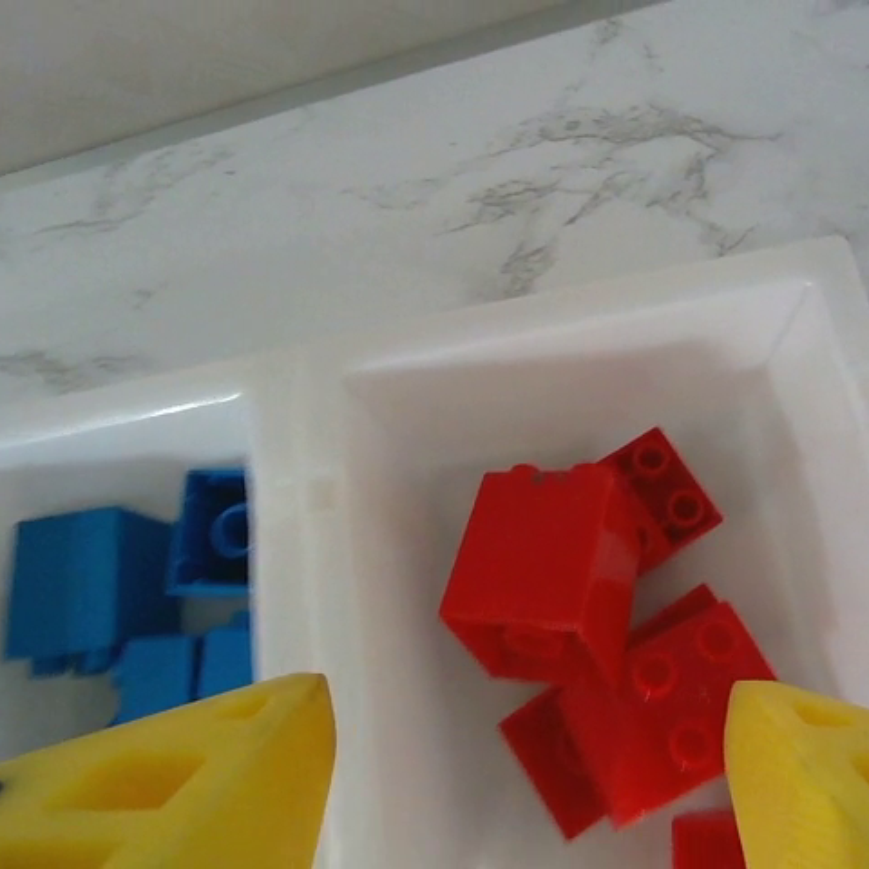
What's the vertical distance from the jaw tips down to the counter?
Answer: The drop is 12 cm.
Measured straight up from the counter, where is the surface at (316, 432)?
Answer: It's 8 cm up.
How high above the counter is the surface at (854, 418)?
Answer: It's 8 cm up.
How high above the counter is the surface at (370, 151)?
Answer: Its height is 0 cm.
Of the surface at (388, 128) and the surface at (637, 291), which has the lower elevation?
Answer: It's the surface at (388, 128).
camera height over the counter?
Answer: It's 21 cm up.
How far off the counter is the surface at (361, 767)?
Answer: It's 8 cm up.
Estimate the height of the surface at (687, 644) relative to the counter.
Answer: It's 5 cm up.
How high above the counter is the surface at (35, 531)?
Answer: It's 4 cm up.
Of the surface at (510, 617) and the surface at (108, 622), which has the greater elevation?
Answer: It's the surface at (510, 617).
